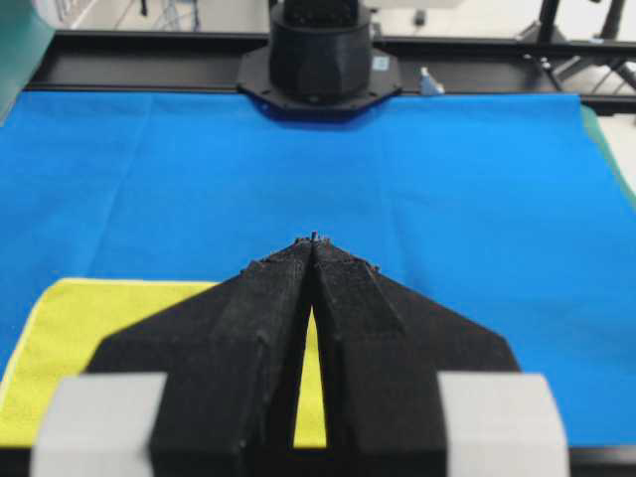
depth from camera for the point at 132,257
538 mm
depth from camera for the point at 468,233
563 mm
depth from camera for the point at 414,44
794 mm
